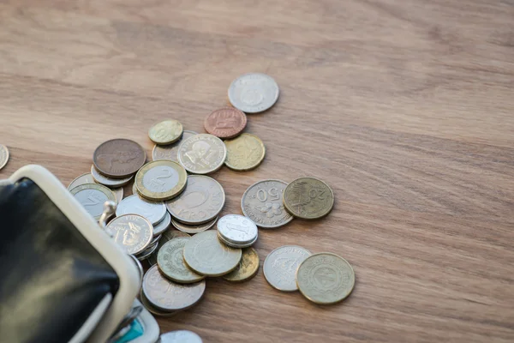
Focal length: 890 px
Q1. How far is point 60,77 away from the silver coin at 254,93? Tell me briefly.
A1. It comes to 0.101 meters.

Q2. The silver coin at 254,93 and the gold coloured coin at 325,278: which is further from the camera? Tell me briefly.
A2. I'd go with the silver coin.

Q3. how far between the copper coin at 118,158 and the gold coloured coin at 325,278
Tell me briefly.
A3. ~0.117 meters

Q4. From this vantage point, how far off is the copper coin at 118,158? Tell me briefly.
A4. Somewhere near 0.423 meters.

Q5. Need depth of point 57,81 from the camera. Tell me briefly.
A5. I'd estimate 0.458 meters.

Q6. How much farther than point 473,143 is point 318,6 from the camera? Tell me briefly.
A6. Depth difference is 0.067 meters.

